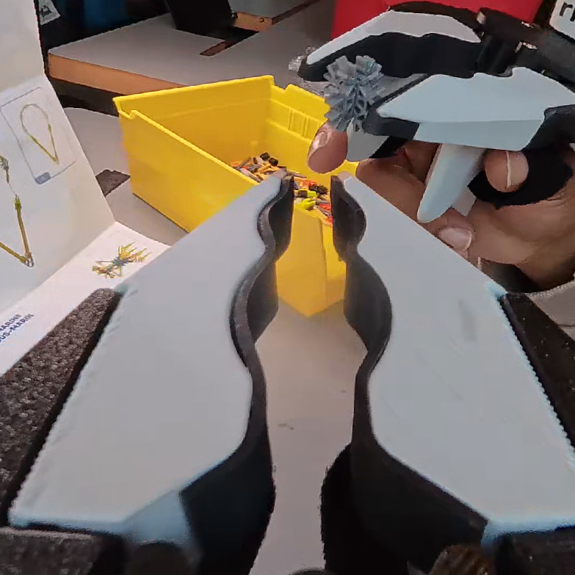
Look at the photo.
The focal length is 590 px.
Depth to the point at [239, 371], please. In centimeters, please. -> about 8.4 centimeters
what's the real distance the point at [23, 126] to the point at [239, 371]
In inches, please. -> about 18.1 inches
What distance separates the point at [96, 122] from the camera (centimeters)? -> about 77.6 centimeters
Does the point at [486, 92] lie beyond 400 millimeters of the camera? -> nope
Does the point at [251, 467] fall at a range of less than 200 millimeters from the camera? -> yep
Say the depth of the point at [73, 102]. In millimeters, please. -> about 954 millimeters
